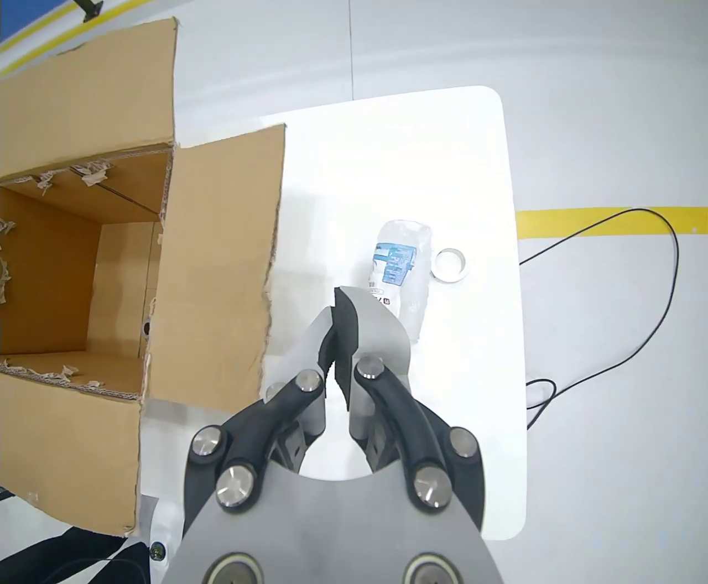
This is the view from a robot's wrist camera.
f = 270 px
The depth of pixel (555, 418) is 81.3 centimeters.
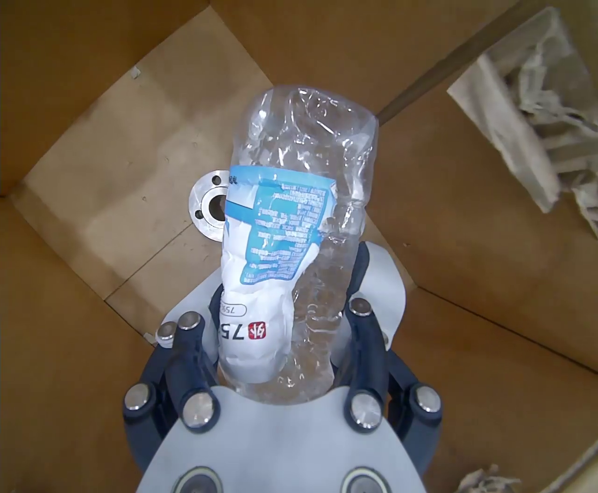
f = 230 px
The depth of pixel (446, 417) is 12.6 centimeters.
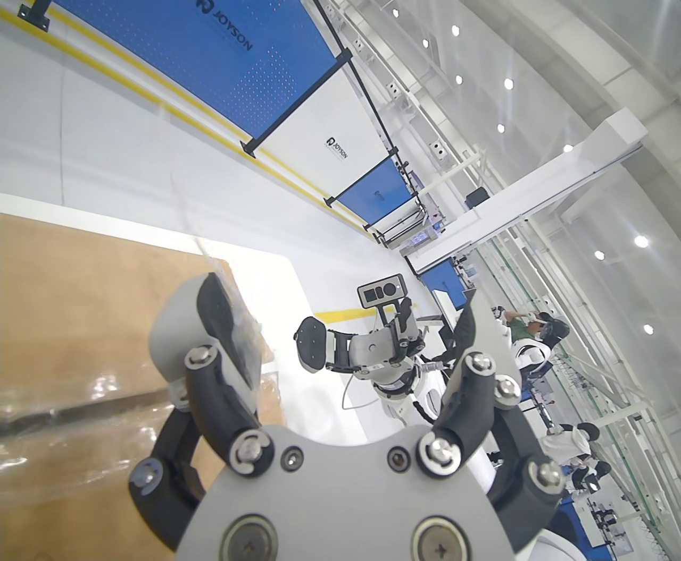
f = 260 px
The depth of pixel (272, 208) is 213.8 centimeters.
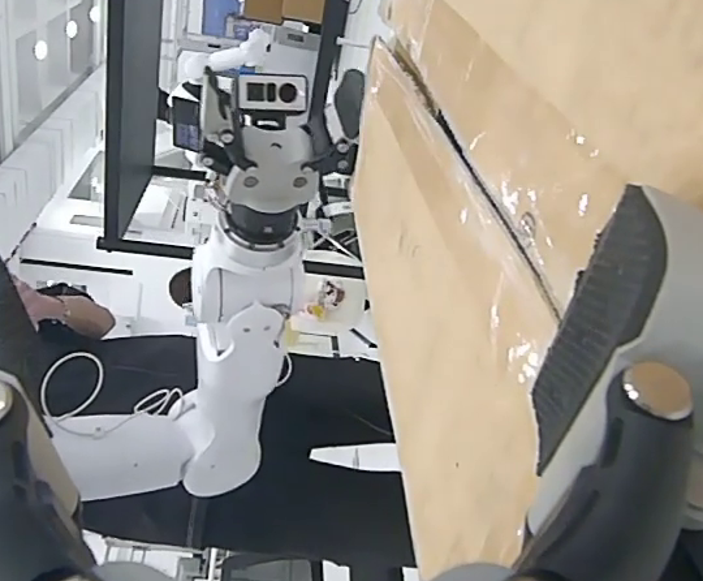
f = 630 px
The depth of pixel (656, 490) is 7.0 centimeters.
